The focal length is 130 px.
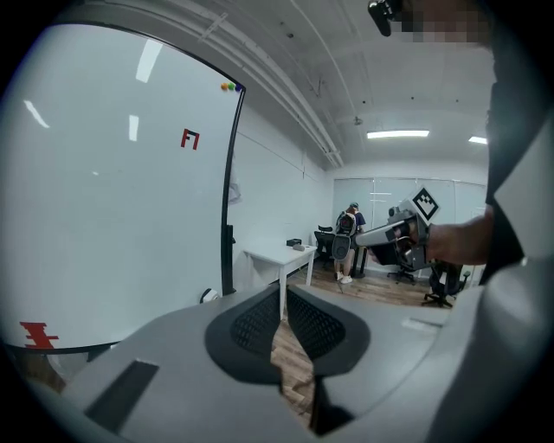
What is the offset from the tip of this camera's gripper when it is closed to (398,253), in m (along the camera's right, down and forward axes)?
(0.247, 0.017, 0.105)

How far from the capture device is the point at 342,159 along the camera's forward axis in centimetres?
336.0

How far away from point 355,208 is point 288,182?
1.413 metres

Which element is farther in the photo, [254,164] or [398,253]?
[254,164]

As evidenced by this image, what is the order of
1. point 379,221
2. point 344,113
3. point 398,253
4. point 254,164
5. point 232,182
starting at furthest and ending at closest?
1. point 379,221
2. point 344,113
3. point 254,164
4. point 232,182
5. point 398,253

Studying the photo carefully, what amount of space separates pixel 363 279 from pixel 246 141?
127.12 inches

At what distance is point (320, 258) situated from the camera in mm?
3291

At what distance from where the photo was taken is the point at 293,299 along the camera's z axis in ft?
0.309

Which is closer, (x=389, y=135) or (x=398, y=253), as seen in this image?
(x=398, y=253)

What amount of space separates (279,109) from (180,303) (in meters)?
2.751

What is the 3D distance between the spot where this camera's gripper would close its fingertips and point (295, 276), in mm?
2605

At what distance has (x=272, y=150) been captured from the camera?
1.871 meters

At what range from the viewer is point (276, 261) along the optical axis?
4.252 ft

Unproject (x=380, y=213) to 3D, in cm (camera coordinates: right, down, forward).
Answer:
(254.0, -19.1, 277.3)

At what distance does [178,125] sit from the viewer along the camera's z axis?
25.9 cm

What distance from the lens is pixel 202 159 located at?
33.8 centimetres

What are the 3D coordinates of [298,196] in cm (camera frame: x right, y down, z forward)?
(39.0, -47.5, 252.2)

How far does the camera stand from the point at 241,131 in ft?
4.633

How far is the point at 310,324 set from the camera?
0.072 meters

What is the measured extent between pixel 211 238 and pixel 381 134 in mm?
3148

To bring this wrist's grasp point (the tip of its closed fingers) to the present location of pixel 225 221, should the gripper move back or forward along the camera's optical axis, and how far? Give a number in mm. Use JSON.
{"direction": "forward", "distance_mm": 313}

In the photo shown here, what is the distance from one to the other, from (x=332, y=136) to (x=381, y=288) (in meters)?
3.501

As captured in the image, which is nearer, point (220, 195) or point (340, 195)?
point (220, 195)

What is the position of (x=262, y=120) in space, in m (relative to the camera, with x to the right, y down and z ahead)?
(-0.231, -1.491, 1.655)

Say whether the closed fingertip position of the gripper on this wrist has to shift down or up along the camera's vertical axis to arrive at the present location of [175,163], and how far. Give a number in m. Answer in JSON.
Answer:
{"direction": "up", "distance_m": 0.205}

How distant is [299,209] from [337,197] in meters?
1.582

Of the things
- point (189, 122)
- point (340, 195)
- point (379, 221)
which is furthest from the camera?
point (340, 195)
